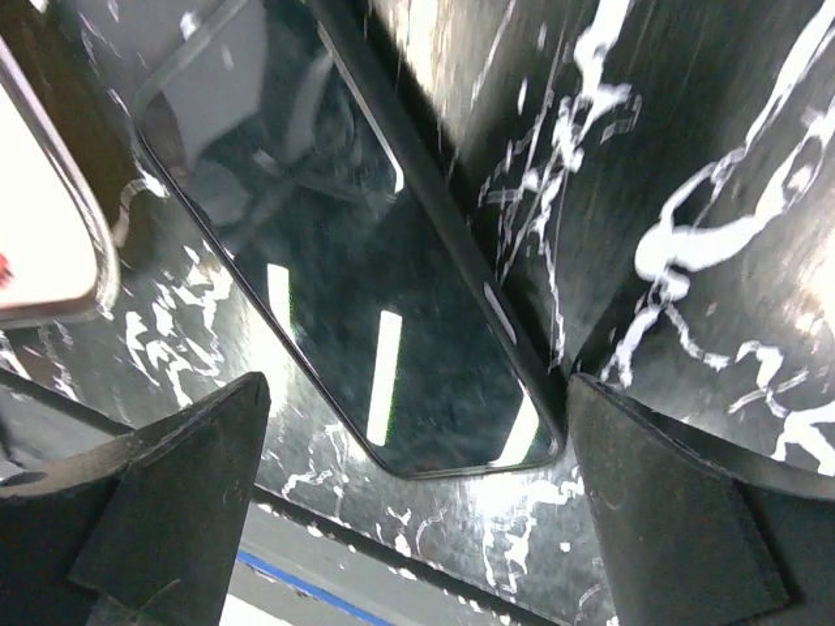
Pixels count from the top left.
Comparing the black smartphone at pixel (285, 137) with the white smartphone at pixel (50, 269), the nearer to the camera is the black smartphone.
